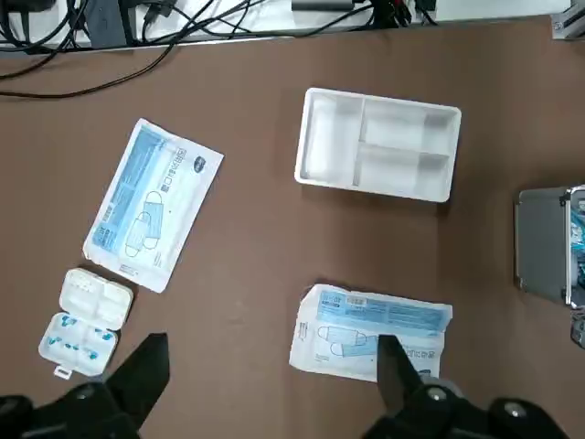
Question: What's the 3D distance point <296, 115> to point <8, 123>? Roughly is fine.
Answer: It's about 18 inches.

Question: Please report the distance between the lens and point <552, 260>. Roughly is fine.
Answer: I'd estimate 19 inches.

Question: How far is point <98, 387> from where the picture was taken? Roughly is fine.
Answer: Close to 4 inches.

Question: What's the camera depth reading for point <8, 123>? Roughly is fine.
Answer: Roughly 23 inches.

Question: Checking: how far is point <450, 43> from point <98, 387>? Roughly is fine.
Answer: 25 inches

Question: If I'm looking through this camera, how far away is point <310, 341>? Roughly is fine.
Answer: 22 inches from the camera.

